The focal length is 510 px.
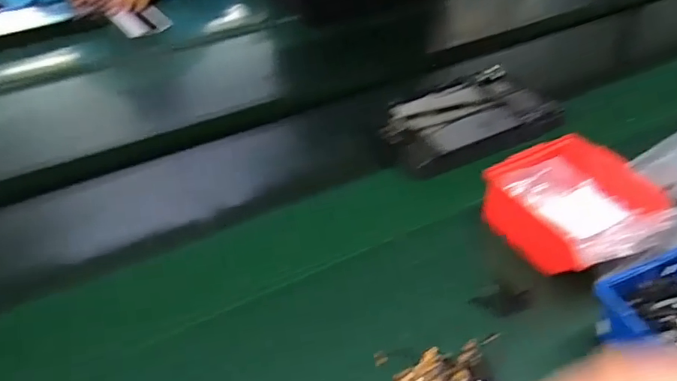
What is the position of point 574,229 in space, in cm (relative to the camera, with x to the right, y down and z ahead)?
(22.1, 3.7, 47.9)

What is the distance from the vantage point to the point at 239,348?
1.542ft

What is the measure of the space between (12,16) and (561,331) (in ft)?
3.771

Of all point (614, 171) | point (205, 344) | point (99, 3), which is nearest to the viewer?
point (205, 344)

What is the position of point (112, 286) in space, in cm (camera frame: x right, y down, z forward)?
(-22.7, 9.7, 51.4)

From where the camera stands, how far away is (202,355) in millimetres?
452

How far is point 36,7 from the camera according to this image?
1094mm

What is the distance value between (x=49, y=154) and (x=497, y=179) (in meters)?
1.061

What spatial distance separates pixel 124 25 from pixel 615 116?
3.536 feet

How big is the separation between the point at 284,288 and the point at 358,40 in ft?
2.346

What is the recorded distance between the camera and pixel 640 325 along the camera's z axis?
1.280 ft

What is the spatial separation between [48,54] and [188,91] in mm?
359

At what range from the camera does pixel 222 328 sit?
471mm

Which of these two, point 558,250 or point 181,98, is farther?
point 181,98

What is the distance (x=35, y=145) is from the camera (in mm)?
1142

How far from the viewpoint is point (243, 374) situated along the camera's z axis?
46.2 cm

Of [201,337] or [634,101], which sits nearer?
[201,337]

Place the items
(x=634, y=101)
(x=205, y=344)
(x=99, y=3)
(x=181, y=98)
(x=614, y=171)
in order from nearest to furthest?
(x=205, y=344) → (x=614, y=171) → (x=99, y=3) → (x=634, y=101) → (x=181, y=98)

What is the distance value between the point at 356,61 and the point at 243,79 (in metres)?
0.440

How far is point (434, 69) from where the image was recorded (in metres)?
1.196

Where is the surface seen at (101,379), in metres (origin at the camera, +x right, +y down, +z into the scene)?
(-0.195, 0.156, 0.421)

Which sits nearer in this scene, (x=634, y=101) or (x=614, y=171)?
(x=614, y=171)

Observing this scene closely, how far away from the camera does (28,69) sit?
1.060m
